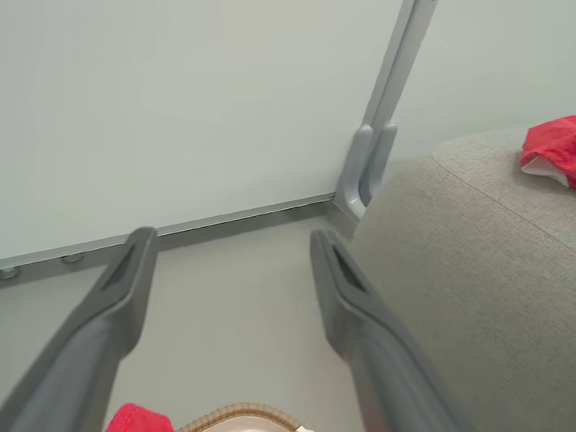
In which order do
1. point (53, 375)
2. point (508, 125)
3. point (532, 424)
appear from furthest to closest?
point (508, 125)
point (532, 424)
point (53, 375)

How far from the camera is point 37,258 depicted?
543 mm

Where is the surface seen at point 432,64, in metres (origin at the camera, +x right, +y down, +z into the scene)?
(0.270, -0.289, 0.784)

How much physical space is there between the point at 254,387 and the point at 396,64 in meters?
0.605

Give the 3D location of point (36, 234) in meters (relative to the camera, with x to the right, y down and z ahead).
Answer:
(-0.372, 0.027, 0.520)

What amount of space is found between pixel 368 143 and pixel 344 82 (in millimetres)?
152

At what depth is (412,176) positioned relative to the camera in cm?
51.4

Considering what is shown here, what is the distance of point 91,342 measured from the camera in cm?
6.7

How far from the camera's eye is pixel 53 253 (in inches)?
21.86

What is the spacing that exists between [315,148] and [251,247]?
8.99 inches

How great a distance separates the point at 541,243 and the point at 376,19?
433mm

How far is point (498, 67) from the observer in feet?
2.967

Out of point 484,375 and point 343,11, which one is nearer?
point 484,375

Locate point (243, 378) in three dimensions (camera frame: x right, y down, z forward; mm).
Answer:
(-63, 237, 553)

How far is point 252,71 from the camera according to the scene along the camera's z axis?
575 millimetres

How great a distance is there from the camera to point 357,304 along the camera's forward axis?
0.278ft

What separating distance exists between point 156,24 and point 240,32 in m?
0.119

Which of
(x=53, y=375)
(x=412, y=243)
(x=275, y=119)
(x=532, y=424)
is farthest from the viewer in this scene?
(x=275, y=119)

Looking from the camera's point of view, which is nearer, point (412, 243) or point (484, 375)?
point (484, 375)

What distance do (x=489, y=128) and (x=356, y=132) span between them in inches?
17.50

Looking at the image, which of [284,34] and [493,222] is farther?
[284,34]

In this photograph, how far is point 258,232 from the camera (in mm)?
819

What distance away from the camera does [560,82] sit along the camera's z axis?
3.572ft
